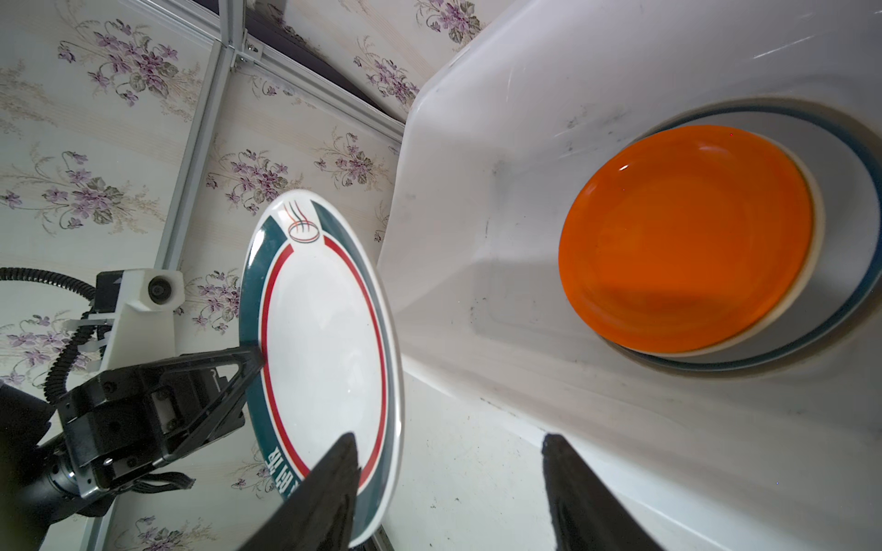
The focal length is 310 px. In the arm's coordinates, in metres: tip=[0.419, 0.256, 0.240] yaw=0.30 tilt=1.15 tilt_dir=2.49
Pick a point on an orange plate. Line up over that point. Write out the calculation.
Orange plate: pixel (688, 239)
Spot straight below the gripper: (598, 436)
Error right in the picture: about 0.037 m
Error up in the picture: about 0.112 m
Picture right, in the arm's axes = (cos(yaw), sin(yaw)) = (cos(0.30), sin(0.30)) = (0.955, 0.296)
Picture up, in the arm's axes = (-sin(yaw), cos(yaw)) = (-0.296, 0.955)
Move = error right * picture right + error up * picture up = 0.037 * (0.955, 0.296) + 0.112 * (-0.296, 0.955) = (0.002, 0.118) m
Goal = tip + move = (0.419, 0.256) + (0.002, 0.118) = (0.421, 0.374) m
Length of the move = sqrt(0.002^2 + 0.118^2) = 0.118 m
Lined up to begin with (within 0.02 m)? 0.118 >= 0.02, so no
